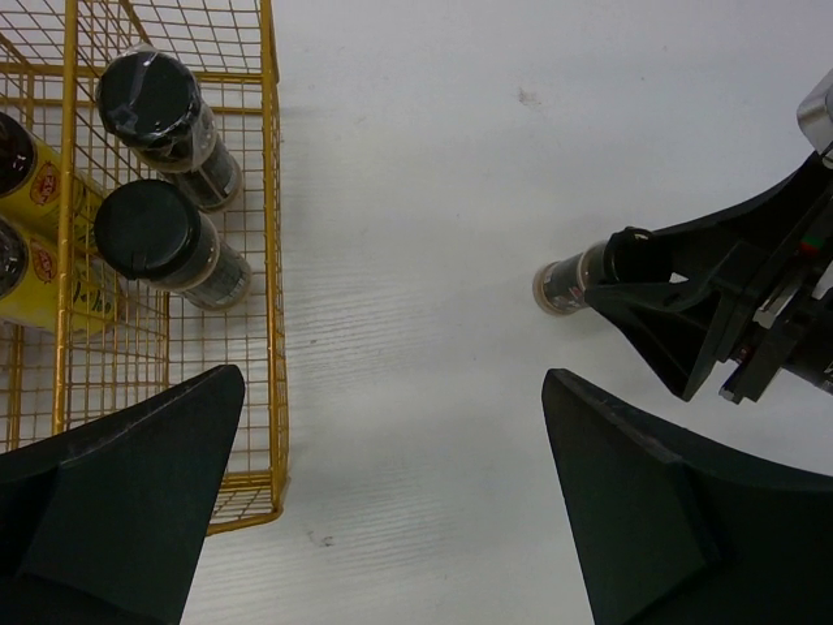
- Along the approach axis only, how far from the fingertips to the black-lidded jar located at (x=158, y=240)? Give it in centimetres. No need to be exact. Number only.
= 7
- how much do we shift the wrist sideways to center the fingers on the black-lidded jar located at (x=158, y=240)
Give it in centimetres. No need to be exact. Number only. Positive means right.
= -9
